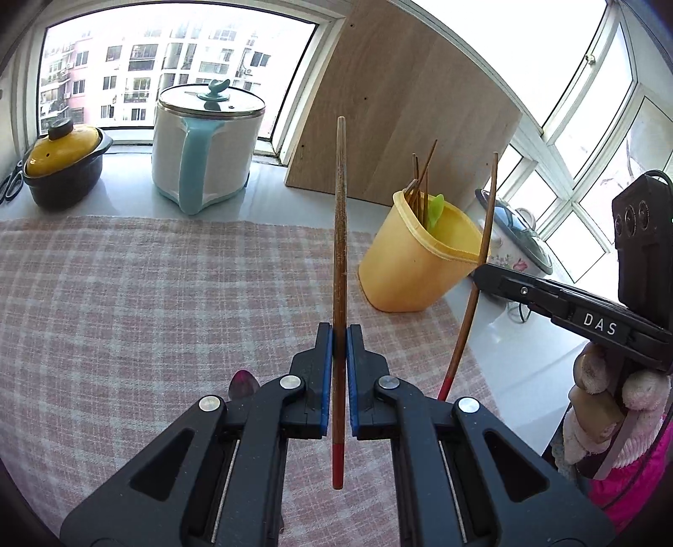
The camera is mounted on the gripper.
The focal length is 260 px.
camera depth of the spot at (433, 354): 34.1 centimetres
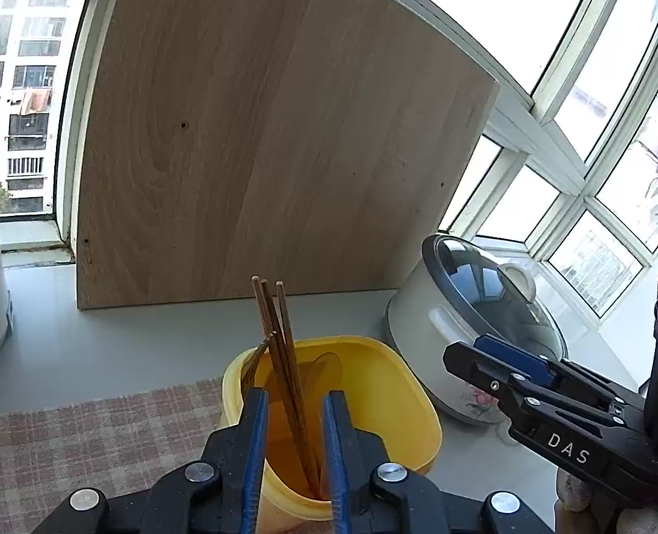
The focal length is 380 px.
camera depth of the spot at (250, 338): 42.3 centimetres
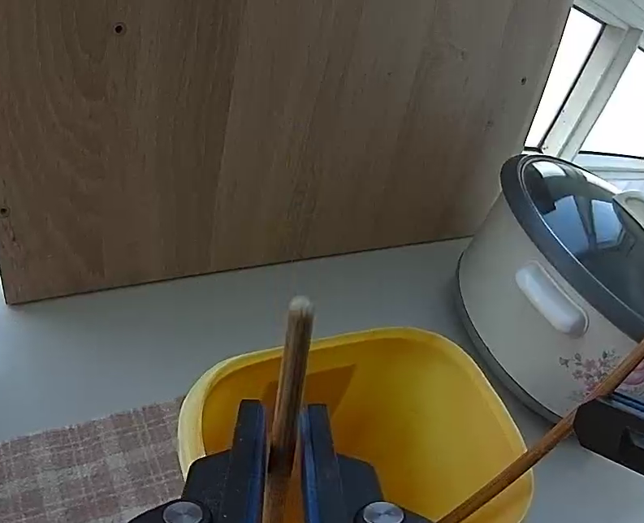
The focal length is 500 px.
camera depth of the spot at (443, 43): 40.5 centimetres
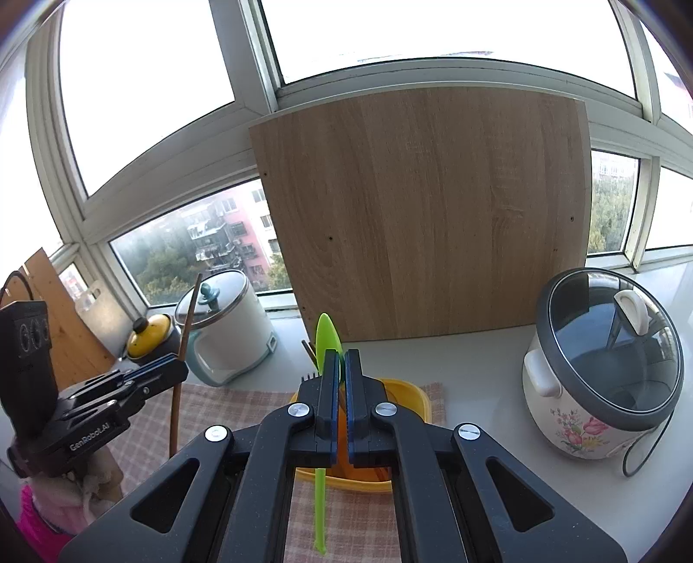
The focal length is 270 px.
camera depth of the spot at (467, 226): 35.7 centimetres
